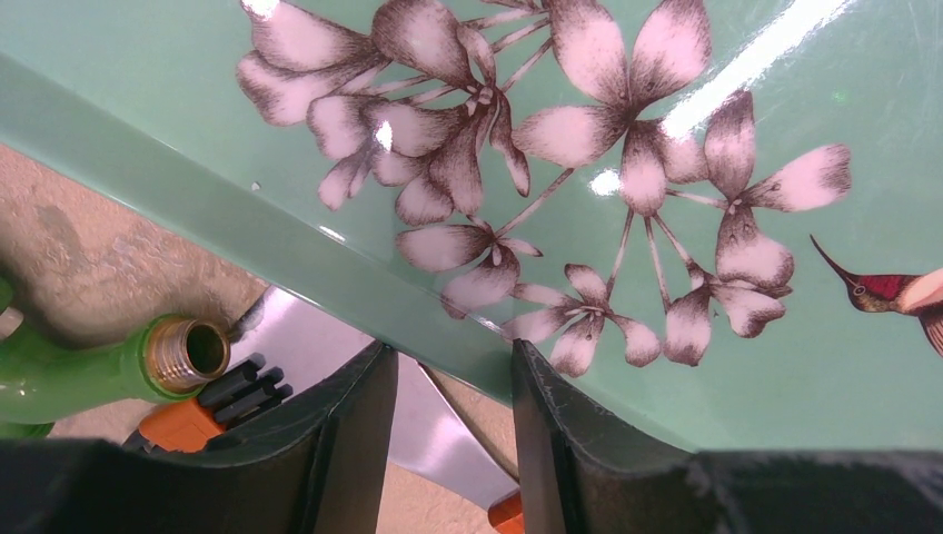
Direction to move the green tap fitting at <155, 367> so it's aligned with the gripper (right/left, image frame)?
right
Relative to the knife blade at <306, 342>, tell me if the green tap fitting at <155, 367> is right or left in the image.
left
